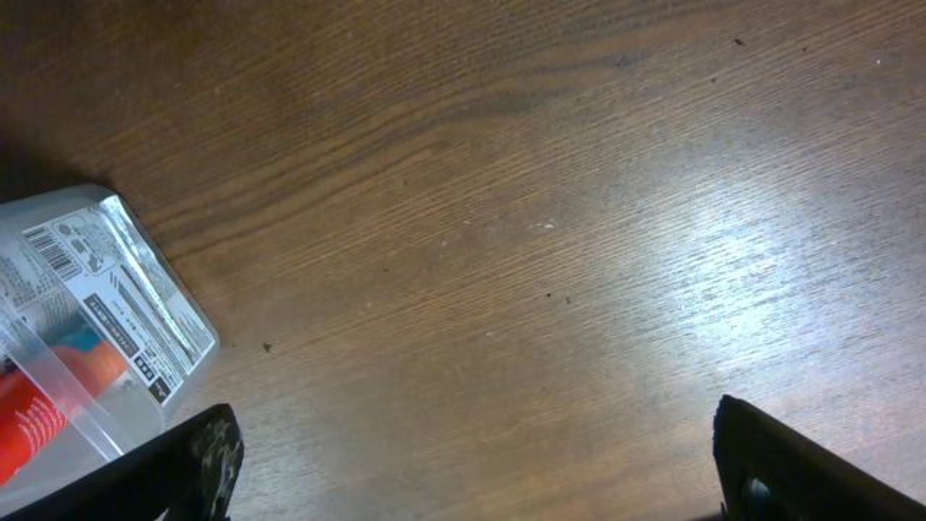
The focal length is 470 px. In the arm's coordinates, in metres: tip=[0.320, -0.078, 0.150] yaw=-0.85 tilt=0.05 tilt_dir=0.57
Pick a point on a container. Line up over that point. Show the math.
Container: at (107, 332)
Spot straight below the gripper: (458, 212)
Error right in the picture ~ -0.145 m
Error up in the picture ~ -0.032 m
Picture right, in the arm's axes = (cos(yaw), sin(yaw)) = (cos(-0.85), sin(-0.85)) = (0.660, -0.751)
Picture up, in the arm's axes = (-sin(yaw), cos(yaw)) = (0.751, 0.660)
Move = error right * picture right + error up * picture up = -0.145 * (0.660, -0.751) + (-0.032) * (0.751, 0.660) = (-0.120, 0.088) m
Goal = tip + move = (0.320, -0.078) + (-0.120, 0.088) = (0.200, 0.010) m
Distance to move = sqrt((-0.120)**2 + 0.088**2) = 0.149 m
Lined up before the move (within 0.02 m)? 0.149 >= 0.02, so no
